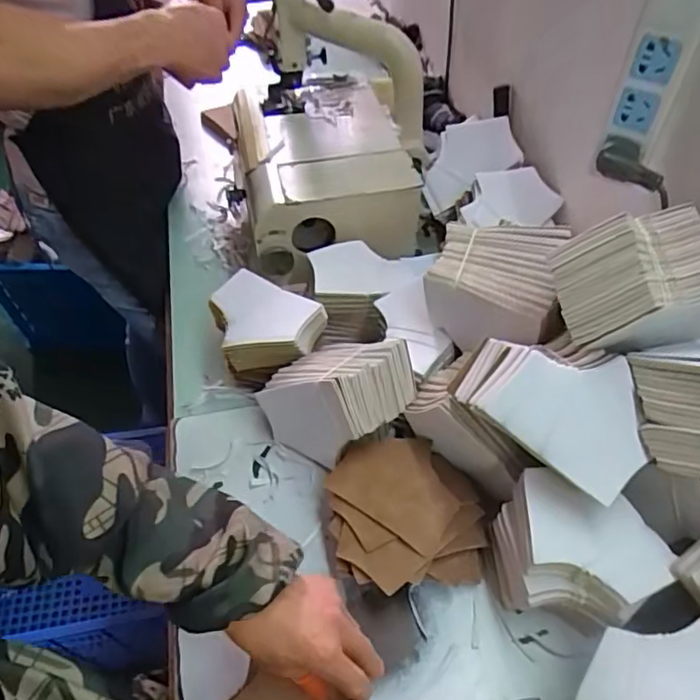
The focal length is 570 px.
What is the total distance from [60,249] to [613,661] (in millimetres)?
902

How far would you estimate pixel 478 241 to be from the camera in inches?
24.01

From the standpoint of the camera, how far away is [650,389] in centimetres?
46.4

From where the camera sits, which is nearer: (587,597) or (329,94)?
(587,597)

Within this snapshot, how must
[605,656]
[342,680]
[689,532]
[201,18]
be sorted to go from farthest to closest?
[201,18] > [689,532] > [605,656] > [342,680]

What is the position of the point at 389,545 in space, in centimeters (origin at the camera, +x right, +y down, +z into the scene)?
(3.8, 18.9, 52.2)

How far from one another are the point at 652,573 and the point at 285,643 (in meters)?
0.300

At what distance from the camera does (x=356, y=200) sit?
2.464 ft

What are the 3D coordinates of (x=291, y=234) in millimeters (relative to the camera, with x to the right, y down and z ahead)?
(-75, -140, 756)

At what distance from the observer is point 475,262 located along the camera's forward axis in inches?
23.67

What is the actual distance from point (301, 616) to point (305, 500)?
213 millimetres

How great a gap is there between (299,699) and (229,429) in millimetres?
318

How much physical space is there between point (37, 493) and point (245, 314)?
0.361 metres

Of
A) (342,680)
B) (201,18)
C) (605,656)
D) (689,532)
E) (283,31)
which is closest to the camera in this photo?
(342,680)

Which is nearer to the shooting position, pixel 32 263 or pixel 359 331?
pixel 359 331

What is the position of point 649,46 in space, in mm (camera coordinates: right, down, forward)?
(253, -249, 525)

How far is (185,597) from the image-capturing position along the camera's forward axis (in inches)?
14.86

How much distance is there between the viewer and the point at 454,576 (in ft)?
1.743

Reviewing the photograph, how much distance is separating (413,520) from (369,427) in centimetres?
10.4

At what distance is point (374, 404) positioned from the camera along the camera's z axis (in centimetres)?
57.9

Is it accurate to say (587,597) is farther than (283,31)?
No

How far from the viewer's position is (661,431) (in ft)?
1.501

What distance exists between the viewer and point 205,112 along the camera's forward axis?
111.6cm
